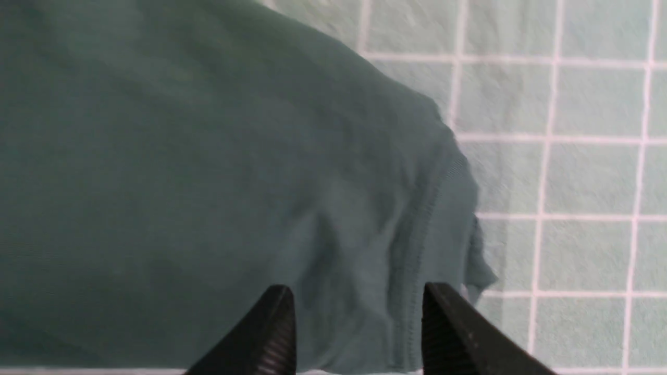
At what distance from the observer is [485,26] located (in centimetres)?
22.8

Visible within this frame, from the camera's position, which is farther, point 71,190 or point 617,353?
point 617,353

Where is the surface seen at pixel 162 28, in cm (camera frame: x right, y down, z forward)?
(-8.2, -7.6, 21.5)

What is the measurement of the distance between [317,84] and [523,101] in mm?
100

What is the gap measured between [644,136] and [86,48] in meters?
0.263

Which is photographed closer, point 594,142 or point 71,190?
point 71,190

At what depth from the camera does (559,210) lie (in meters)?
0.231

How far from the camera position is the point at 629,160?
23.1 centimetres

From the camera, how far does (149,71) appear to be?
21.2cm

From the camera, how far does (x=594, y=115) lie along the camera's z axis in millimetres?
230

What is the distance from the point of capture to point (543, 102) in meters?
0.229

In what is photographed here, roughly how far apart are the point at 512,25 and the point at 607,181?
0.088 metres

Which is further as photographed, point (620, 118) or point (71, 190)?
point (620, 118)

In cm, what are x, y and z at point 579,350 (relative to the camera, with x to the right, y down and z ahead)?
(11.6, 7.6, 23.4)

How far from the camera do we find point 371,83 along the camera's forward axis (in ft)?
0.706

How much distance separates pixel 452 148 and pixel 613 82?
87 mm

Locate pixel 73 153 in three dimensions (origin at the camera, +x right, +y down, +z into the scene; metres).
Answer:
(-0.117, -0.018, 0.206)

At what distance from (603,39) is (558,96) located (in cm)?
3.5

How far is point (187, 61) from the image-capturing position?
0.215 m

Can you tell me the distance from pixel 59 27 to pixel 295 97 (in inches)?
4.26

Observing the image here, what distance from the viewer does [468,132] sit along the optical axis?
0.749 ft
